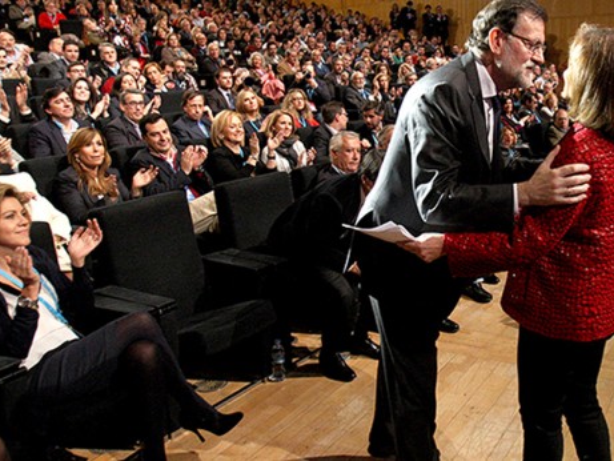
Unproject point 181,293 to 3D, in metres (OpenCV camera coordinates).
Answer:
(-0.45, 0.23, 2.53)

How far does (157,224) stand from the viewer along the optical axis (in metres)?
2.46

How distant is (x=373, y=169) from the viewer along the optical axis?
227cm

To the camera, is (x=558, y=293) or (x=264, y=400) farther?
(x=264, y=400)

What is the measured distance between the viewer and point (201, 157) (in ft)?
11.8

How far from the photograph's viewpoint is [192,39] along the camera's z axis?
8.63m

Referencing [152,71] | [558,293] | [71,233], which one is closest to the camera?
[558,293]

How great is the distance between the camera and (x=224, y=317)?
244cm

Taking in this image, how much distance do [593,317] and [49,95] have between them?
3.40m

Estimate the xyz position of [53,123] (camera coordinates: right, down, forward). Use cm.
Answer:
(-140, -59, 391)

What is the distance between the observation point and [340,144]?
127 inches

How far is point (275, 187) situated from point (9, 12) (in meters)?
5.96

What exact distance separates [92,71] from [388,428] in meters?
5.07

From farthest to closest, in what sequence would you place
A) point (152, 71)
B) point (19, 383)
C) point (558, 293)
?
1. point (152, 71)
2. point (19, 383)
3. point (558, 293)

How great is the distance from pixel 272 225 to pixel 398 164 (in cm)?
157

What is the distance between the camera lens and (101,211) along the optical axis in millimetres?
2311

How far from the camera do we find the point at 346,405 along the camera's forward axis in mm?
2359

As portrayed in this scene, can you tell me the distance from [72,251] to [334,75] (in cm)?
668

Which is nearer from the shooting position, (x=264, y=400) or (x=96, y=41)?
(x=264, y=400)

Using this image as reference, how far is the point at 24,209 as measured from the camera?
2.01 metres

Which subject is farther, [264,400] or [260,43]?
[260,43]

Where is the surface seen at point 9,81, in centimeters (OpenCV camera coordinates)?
(-231, -116, 551)

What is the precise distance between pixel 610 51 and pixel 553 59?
11.9 meters
